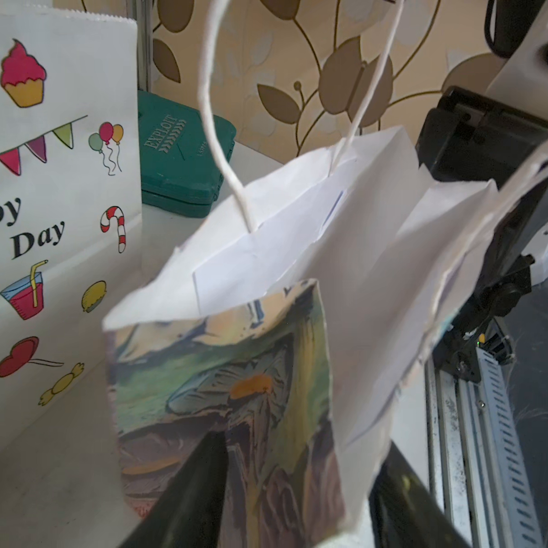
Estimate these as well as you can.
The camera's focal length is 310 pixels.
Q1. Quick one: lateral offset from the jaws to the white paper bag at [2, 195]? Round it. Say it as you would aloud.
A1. left fifteen centimetres

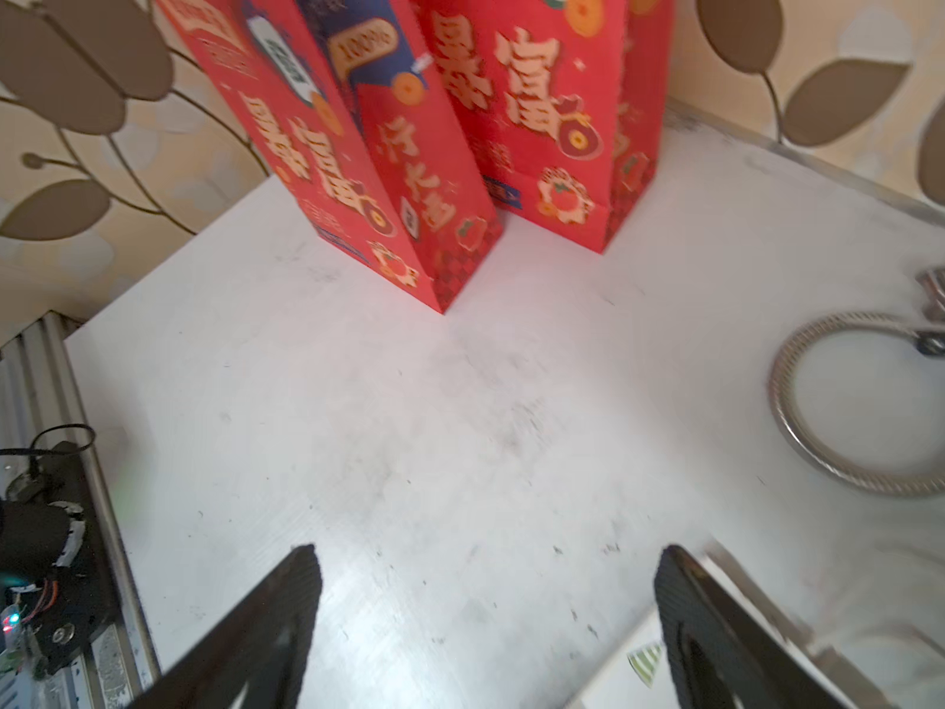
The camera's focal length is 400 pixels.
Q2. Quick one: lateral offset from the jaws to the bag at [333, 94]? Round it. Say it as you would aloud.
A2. left nine centimetres

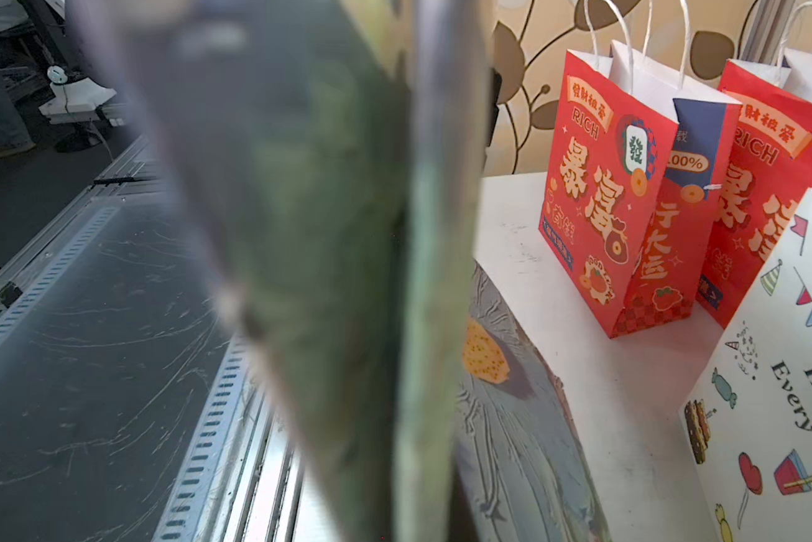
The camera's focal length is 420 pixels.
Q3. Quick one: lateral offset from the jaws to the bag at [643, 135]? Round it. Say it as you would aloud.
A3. right twenty-one centimetres

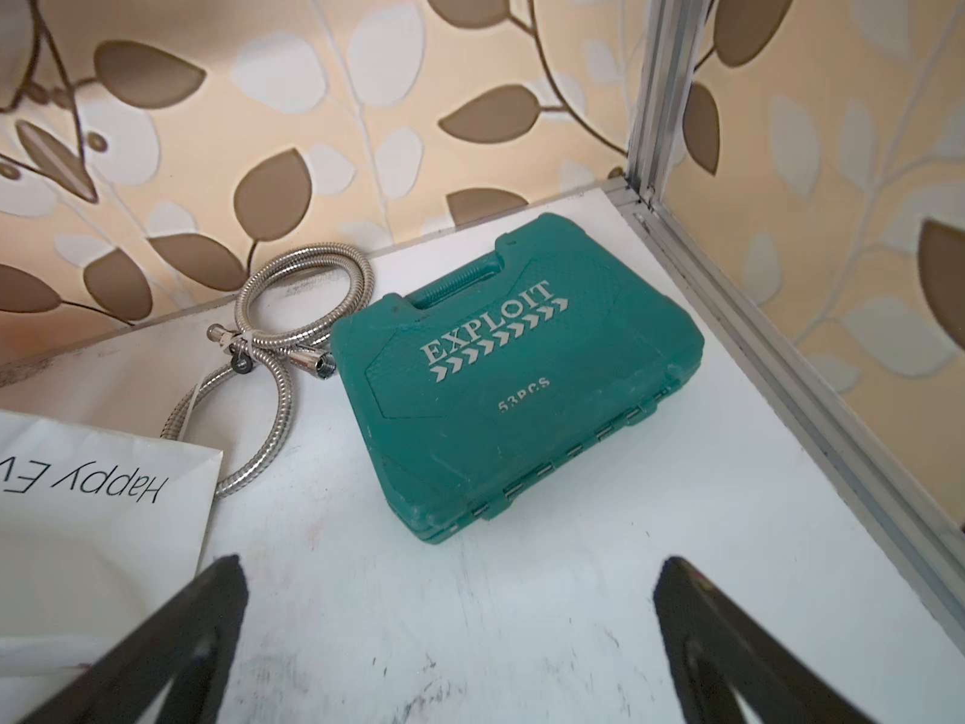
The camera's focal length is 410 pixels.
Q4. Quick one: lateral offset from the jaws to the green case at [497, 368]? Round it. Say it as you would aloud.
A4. right three centimetres

